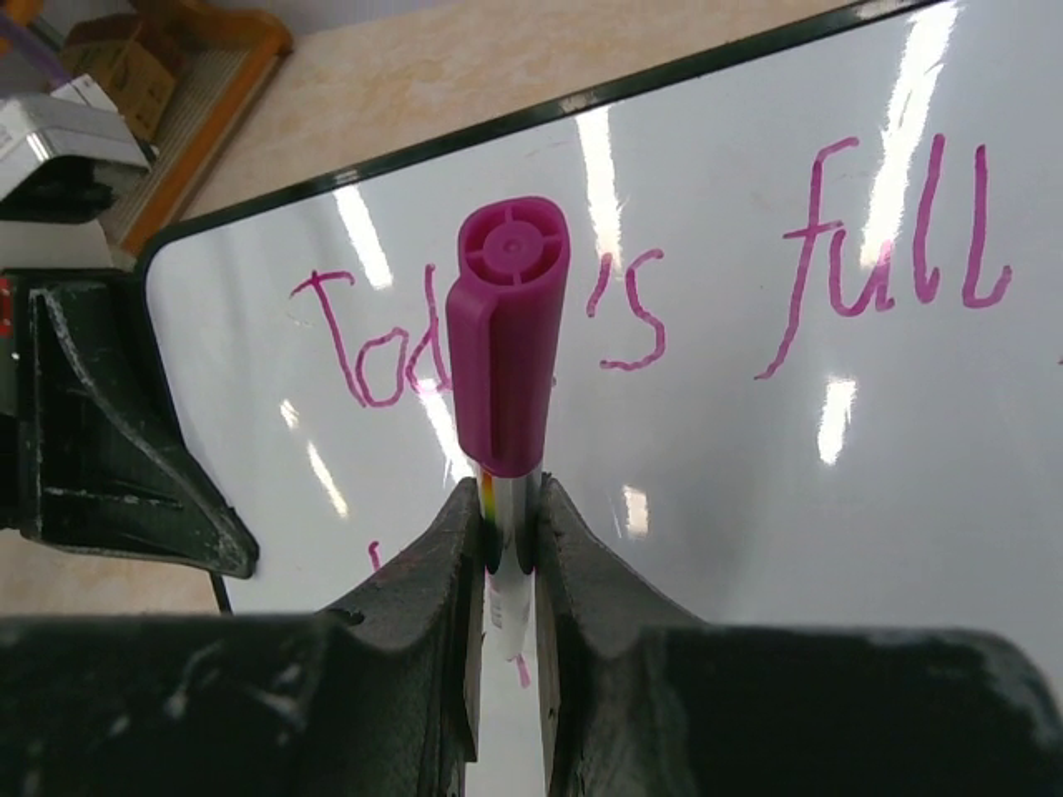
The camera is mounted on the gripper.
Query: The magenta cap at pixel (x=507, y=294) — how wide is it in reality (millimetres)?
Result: 13 mm
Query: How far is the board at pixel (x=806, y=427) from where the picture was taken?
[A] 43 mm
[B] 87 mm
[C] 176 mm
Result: C
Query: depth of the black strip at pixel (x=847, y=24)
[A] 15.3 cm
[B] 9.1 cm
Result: A
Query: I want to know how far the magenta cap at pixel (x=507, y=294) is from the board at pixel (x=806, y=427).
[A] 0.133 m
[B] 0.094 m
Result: A
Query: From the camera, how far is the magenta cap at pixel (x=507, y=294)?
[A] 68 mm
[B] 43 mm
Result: A
